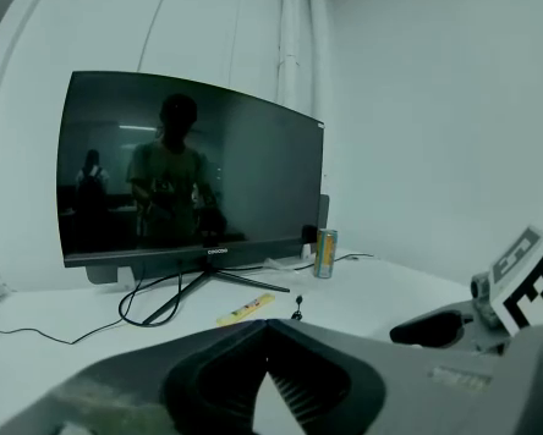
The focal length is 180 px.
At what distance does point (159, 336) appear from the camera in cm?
23.8

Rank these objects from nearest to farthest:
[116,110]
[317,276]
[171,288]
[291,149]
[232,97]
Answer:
1. [116,110]
2. [232,97]
3. [171,288]
4. [291,149]
5. [317,276]

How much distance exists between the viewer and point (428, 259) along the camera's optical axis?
1.964 feet

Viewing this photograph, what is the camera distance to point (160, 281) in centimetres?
39.7

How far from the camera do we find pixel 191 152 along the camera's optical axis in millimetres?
322

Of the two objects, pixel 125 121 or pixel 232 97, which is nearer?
pixel 125 121

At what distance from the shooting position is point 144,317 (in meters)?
0.27

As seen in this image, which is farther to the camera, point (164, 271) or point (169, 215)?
point (164, 271)

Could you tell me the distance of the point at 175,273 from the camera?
425 mm

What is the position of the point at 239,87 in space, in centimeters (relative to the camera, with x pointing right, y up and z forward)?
(-11.0, 46.8, 57.8)

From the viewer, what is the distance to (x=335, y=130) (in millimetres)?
869

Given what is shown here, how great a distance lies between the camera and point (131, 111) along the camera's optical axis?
9.79 inches

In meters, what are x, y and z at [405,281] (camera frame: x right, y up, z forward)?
(0.439, -0.205, 0.515)

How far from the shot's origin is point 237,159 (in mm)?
377

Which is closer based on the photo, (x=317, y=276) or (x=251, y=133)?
(x=251, y=133)

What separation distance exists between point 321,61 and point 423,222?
32.63 inches

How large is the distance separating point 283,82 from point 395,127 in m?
0.50

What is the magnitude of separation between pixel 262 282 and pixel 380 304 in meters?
0.30

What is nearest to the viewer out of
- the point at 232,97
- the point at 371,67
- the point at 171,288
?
the point at 232,97

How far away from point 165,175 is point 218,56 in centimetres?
53.3

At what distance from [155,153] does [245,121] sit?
0.20 meters

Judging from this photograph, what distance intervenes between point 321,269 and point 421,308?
28.6cm

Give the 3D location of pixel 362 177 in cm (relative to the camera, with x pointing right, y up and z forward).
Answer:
(41.7, 18.3, 79.7)
